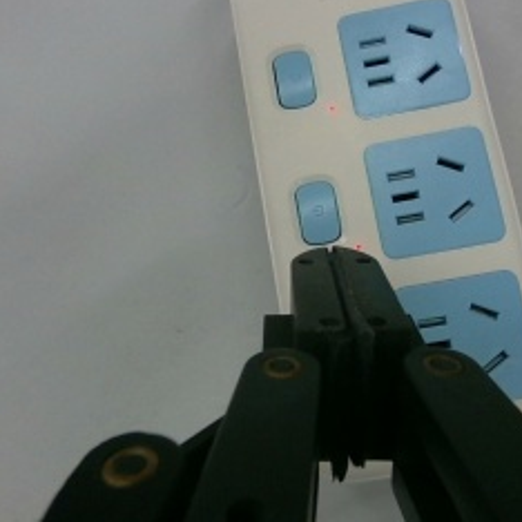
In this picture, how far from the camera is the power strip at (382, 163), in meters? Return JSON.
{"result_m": 0.140}
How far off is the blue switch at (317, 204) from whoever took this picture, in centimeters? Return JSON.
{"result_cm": 14.0}
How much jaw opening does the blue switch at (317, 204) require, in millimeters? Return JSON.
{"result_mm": 10}
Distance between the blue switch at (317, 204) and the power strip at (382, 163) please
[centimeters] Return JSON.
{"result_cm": 2.2}
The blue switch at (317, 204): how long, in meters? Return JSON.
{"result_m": 0.018}
